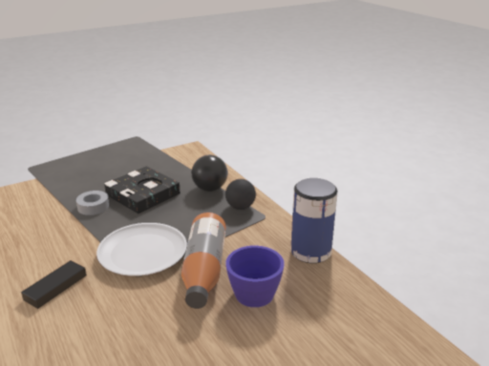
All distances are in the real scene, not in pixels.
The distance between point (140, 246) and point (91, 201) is 0.184 m.
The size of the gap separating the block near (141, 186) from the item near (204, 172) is 0.025 m.
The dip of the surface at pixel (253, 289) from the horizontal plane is 80 degrees.
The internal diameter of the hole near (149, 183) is 0.047 m.
